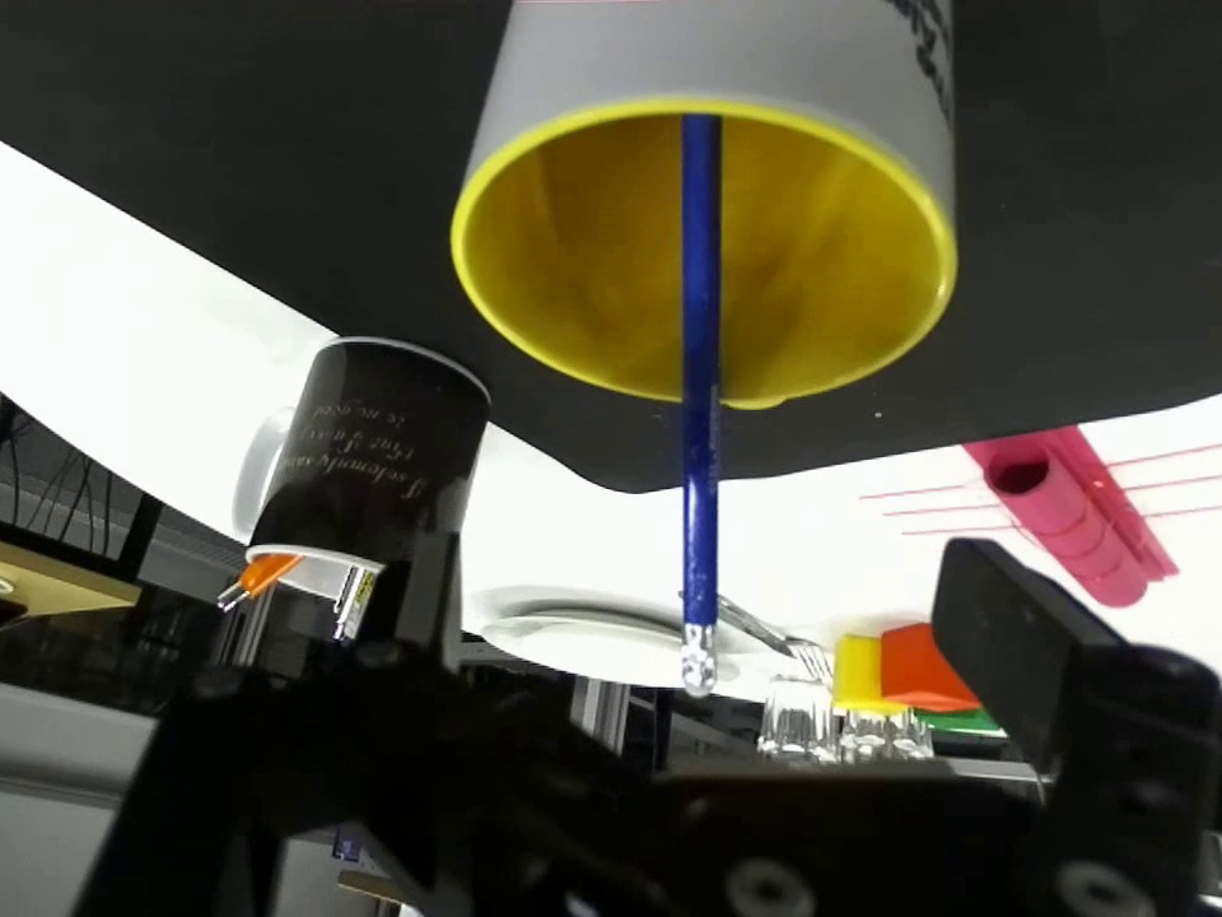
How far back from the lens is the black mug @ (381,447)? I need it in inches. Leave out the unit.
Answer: 14.2
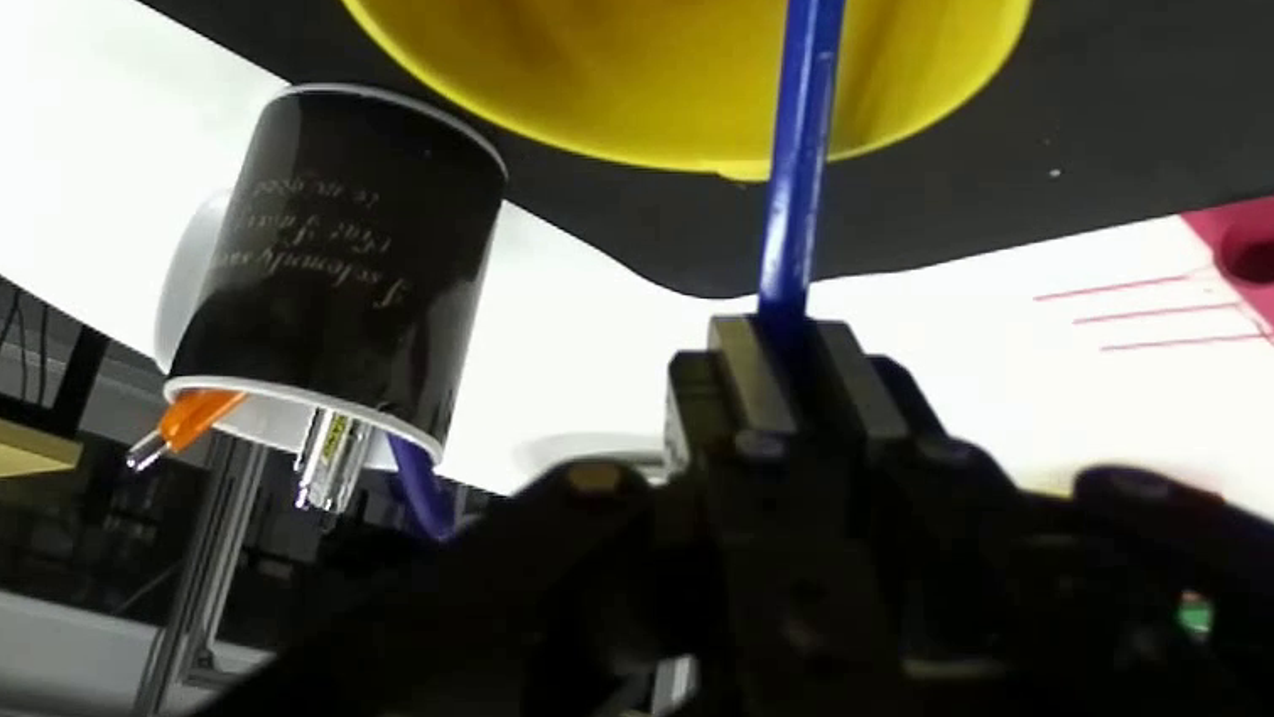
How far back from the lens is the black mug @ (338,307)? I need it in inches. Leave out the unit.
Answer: 13.1
